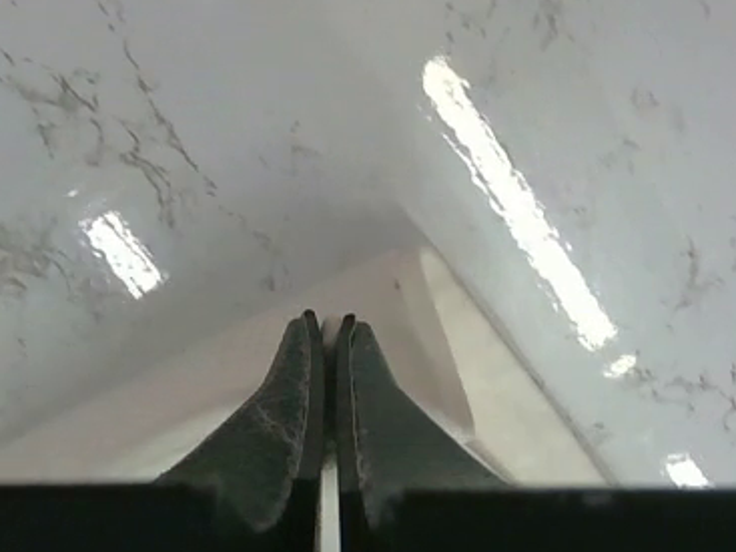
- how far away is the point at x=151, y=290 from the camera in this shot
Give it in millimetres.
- About 198 millimetres.
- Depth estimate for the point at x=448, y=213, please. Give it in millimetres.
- About 193 millimetres.
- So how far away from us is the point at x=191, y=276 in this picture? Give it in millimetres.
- About 197 millimetres.
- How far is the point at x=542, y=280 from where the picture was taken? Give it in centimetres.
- About 20.1 centimetres.
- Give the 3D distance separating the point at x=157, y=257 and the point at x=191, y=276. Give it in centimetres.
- About 1.0 centimetres.
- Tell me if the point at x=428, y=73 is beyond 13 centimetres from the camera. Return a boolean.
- True
